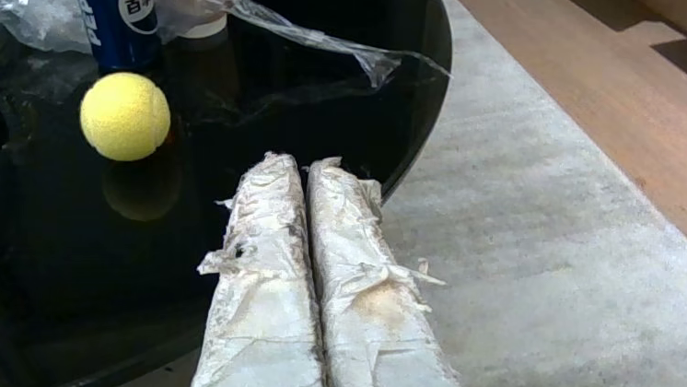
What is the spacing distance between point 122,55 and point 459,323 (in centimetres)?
57.2

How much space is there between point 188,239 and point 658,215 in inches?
34.74

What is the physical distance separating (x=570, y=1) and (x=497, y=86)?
18.83 inches

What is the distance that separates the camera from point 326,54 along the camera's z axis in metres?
0.561

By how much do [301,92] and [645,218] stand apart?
729mm

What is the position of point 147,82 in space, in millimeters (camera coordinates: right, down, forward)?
(-145, -82, 426)

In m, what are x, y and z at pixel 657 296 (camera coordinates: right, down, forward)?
(0.442, 0.148, 0.916)

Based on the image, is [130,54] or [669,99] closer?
[130,54]

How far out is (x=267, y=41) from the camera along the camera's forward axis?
1.890ft

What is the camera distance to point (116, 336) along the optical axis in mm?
332

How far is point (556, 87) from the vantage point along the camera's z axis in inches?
52.40

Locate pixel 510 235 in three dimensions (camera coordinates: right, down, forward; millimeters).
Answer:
(254, 67, 972)

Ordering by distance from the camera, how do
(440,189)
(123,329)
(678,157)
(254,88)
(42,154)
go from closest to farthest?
(123,329), (42,154), (254,88), (440,189), (678,157)

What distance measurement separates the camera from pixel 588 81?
134.7 cm

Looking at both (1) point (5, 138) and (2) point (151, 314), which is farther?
(1) point (5, 138)

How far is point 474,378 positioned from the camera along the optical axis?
2.588 ft

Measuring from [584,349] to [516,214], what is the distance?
0.251 metres

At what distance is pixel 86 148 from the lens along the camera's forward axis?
454mm

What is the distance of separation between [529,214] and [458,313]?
24.4 centimetres

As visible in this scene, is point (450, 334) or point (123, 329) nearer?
point (123, 329)

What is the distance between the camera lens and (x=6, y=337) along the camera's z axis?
0.325 m

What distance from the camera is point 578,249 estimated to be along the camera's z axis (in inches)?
38.02

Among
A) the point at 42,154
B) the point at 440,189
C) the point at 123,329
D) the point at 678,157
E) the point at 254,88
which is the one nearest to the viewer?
the point at 123,329
